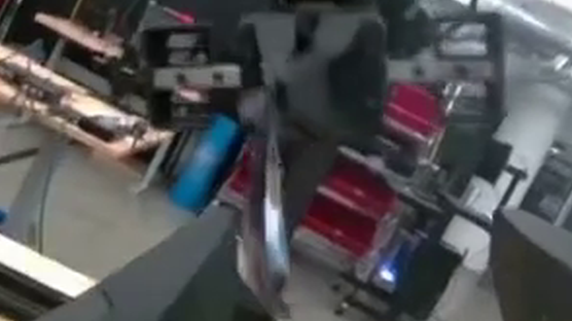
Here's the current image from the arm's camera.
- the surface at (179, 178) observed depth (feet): 14.3
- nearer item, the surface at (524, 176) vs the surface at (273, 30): surface at (273, 30)
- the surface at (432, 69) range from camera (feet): 1.0
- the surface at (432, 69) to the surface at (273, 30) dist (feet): 0.3
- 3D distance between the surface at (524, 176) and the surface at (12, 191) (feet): 10.6
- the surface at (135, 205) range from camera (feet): 13.0
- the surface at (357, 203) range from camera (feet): 13.7
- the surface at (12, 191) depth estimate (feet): 10.5
